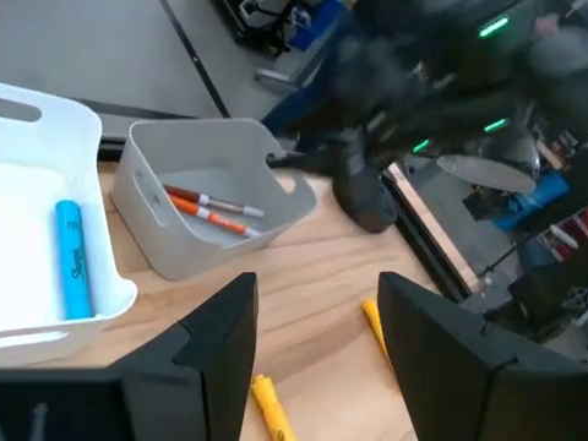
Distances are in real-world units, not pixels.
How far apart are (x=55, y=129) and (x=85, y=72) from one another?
1.67m

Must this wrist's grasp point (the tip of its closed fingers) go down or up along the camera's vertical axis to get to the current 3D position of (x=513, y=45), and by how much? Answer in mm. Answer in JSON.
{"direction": "up", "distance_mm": 145}

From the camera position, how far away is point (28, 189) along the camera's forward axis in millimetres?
336

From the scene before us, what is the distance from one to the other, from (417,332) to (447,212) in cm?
335.5

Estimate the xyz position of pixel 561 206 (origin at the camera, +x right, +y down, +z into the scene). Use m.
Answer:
(2.279, -0.120, 3.404)

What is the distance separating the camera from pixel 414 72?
1.035 feet

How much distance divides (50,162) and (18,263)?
10.2 centimetres

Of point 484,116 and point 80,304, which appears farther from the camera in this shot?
point 484,116

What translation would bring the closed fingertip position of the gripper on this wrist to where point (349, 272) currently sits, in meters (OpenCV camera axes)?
(0.071, 0.054, 0.457)

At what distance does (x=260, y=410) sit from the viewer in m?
0.35

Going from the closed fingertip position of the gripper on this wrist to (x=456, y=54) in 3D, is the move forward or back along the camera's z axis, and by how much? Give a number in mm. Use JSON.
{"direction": "forward", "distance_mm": 187}

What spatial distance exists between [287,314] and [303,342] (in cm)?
3.5

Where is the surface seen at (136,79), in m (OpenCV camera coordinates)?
(-0.774, -0.695, 1.926)

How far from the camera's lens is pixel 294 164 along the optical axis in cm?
37.9

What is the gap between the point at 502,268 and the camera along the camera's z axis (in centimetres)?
314.4

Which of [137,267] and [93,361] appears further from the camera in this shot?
[137,267]

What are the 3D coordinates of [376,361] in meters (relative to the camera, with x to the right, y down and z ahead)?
(0.101, 0.174, 0.486)

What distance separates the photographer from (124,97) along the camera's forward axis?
1.79m

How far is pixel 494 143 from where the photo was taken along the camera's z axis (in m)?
0.51

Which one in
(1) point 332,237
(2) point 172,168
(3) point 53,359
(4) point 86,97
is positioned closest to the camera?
(3) point 53,359

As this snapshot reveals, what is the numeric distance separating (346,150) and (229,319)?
0.977 ft

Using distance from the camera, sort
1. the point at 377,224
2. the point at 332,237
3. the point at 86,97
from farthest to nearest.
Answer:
the point at 86,97 > the point at 377,224 > the point at 332,237

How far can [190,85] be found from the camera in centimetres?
218.7

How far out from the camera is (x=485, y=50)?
0.29 meters

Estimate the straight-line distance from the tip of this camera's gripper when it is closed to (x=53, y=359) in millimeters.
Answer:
258

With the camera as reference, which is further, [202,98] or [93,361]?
[202,98]

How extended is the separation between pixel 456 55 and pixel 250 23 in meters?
2.98
